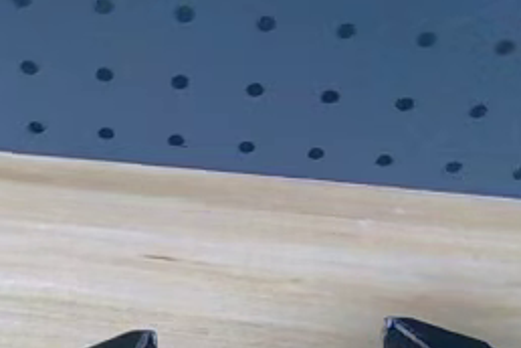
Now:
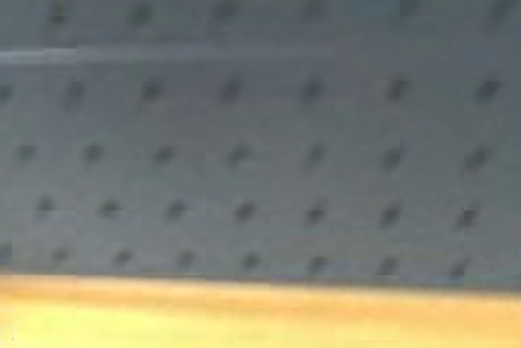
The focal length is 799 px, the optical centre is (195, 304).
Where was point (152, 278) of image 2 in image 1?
out of view
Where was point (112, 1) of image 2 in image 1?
out of view
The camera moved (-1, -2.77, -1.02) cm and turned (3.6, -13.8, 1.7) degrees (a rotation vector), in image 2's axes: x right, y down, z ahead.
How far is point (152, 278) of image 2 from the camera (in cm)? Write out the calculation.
In image 1: out of view, so can't triangulate
Depth ≈ 30.2 cm
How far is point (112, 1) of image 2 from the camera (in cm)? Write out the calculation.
In image 1: out of view, so can't triangulate
Depth ≈ 23.2 cm
